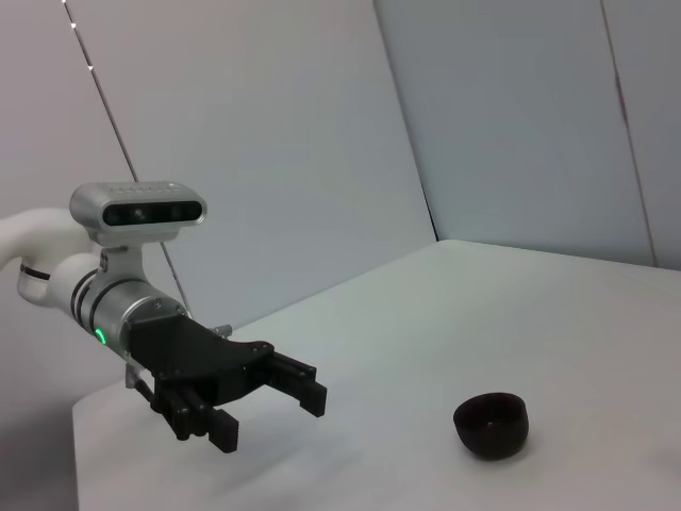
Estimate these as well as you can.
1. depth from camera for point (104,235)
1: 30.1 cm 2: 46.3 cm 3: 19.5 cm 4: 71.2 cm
2: 46.3 cm
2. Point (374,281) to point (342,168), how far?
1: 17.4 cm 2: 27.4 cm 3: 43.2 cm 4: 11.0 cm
1: 17.4 cm
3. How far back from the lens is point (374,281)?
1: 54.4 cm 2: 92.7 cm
2: 92.7 cm
